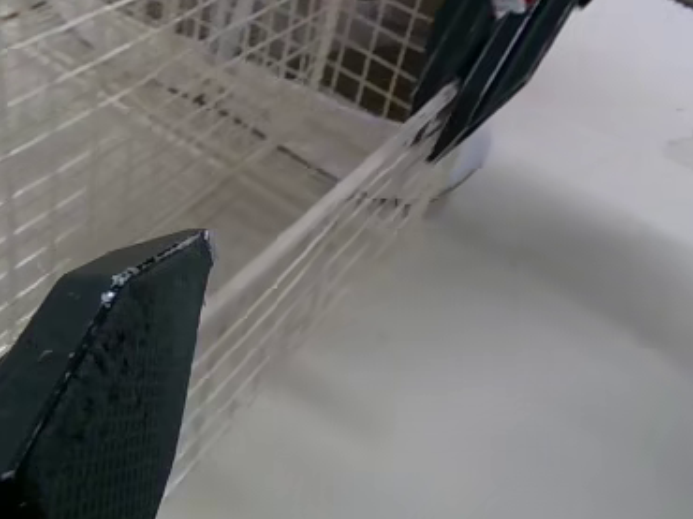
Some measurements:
From the viewpoint of this photo, the surface at (654, 422) is 28.5 centimeters away.
As the crow flies, the surface at (96, 401) to the surface at (10, 379) is 0.7 centimeters.
The distance from the camera to the surface at (96, 401) is 6.9 centimeters.
